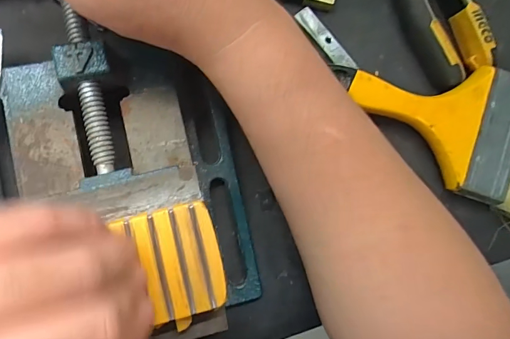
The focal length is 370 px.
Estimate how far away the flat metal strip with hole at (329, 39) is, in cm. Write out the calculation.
Edge pixels: (303, 8), (353, 68)
Real size ~ 6.1 cm
Apparent size = sqrt((353 - 303)**2 + (68 - 8)**2) = 78 px
Distance = focal length * real size / apparent size = 370 * 6.1 / 78 = 28.9 cm
